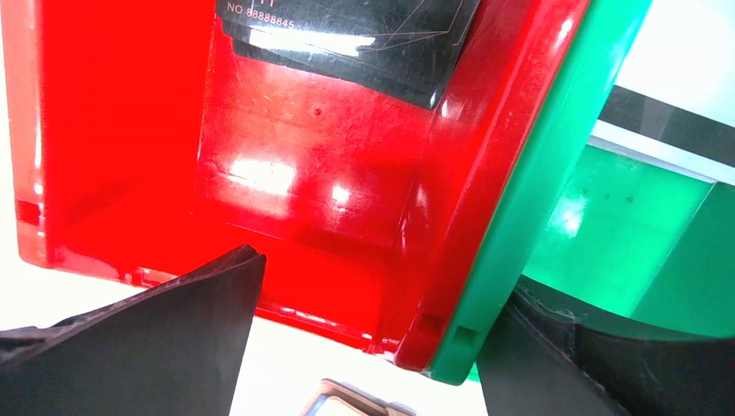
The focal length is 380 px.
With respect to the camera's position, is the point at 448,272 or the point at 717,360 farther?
the point at 448,272

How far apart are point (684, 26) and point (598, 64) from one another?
110 millimetres

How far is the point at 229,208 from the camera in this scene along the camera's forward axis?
17.6 cm

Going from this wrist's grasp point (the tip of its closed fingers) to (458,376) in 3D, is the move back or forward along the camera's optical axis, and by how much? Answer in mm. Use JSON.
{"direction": "back", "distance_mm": 51}

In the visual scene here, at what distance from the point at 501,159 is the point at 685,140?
0.417 feet

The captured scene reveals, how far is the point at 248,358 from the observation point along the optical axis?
0.212 metres

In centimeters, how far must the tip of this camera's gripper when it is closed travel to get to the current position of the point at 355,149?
4.5

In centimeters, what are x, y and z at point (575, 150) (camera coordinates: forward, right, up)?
(7.4, 4.2, 1.1)

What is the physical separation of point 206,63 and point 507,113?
0.131m

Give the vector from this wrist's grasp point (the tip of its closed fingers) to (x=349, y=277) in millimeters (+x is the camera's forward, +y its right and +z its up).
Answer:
(4, -4, -11)

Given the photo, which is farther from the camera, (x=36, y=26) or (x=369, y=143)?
(x=369, y=143)

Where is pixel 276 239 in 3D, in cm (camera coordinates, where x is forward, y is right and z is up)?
(17.2, -4.0, -1.5)

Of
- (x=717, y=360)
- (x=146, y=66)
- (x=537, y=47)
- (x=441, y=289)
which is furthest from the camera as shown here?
(x=146, y=66)

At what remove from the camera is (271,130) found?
0.164 metres

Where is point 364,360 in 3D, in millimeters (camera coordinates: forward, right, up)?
(206, 0, -85)

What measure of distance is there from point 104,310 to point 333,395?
0.158 metres

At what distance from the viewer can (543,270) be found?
0.588ft

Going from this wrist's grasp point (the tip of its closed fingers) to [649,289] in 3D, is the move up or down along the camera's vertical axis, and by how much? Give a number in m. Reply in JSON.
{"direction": "down", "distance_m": 0.022}

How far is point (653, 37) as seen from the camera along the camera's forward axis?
0.457ft

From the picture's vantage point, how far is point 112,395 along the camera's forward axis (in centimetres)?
6.2

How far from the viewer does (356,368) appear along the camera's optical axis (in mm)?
208

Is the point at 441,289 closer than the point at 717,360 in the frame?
No

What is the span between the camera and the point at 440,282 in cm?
9.1

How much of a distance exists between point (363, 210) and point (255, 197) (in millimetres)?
51

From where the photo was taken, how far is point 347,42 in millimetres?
145

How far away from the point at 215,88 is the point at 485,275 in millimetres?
135

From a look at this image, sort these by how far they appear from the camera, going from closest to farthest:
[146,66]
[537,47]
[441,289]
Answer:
[537,47] < [441,289] < [146,66]
